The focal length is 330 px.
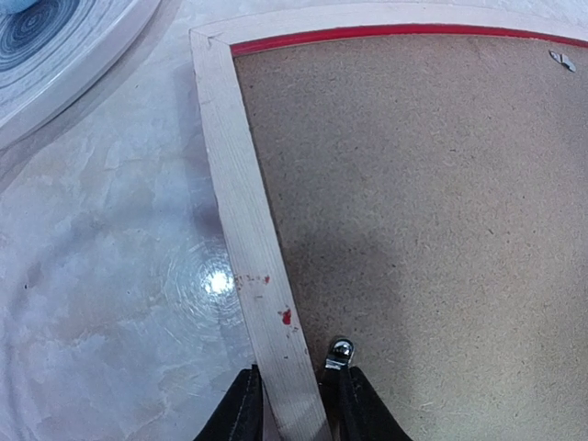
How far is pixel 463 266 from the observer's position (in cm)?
10.7

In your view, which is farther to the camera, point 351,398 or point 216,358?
point 216,358

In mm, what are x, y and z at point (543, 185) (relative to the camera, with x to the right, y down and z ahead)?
(112, -16, 116)

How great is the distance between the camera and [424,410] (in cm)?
9.6

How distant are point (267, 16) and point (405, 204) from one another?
9.4 cm

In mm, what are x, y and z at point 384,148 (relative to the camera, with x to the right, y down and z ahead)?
(33, -27, 115)

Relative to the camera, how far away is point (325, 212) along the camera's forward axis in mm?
109

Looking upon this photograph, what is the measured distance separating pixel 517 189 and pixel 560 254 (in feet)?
0.123

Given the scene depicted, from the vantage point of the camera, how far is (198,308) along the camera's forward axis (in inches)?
4.27

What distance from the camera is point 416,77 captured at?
0.402ft

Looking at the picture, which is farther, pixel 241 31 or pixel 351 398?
pixel 241 31

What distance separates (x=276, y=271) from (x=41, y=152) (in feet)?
0.407

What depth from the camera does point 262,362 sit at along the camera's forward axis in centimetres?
8.8

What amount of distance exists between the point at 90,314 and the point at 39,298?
0.029 m

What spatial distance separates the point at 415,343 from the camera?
3.99 inches

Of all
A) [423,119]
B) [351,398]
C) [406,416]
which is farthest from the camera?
[423,119]

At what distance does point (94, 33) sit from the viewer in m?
0.120

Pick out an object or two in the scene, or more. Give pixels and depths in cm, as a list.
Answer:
- plate [55, 47]: 11.8 cm
